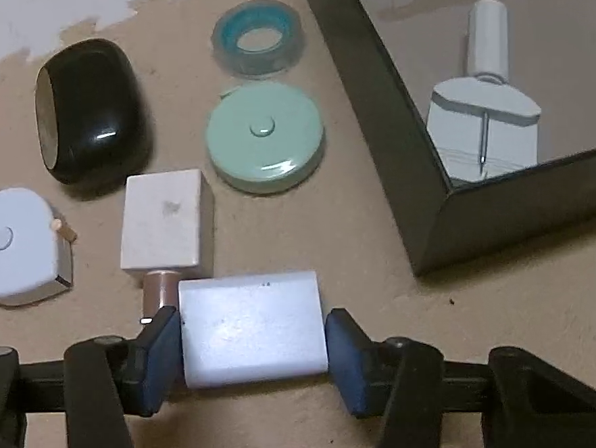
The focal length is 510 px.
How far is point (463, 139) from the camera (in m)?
0.183
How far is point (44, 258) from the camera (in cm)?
19.5
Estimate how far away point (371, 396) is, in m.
0.101
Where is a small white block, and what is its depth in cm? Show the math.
Location: (249, 329)
Endpoints: (248, 276), (257, 380)
Size in pixels = √((257 − 248)² + (380 − 276)²) = 104 px
True size ≈ 3.2 cm
Distance from the camera = focal length × true size / size in pixels = 510 × 3.2 / 104 = 15.7 cm
